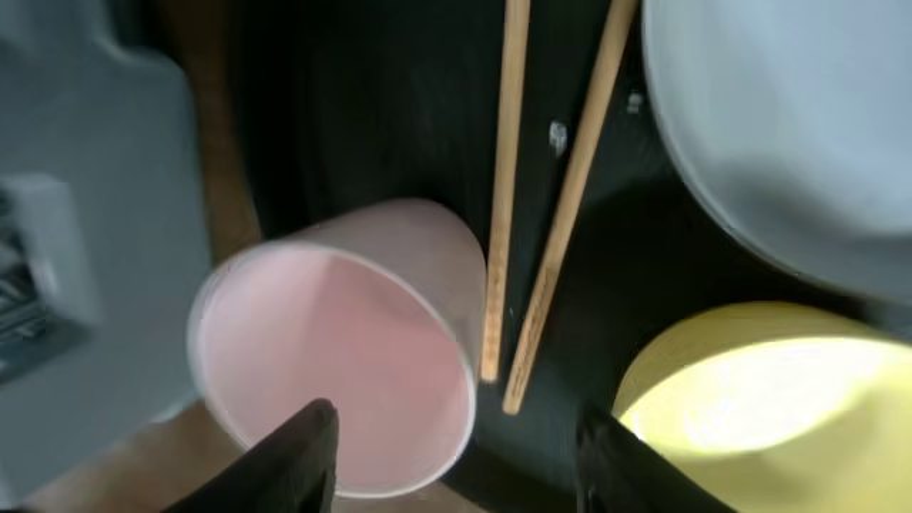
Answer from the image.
If the right half of the photo were blacked out, could you still see the part of the white plate @ (x=798, y=130)?
No

If the camera rolled a full turn around its lens axis, which side of the image would the white plate @ (x=798, y=130) be on, left or right?
Right

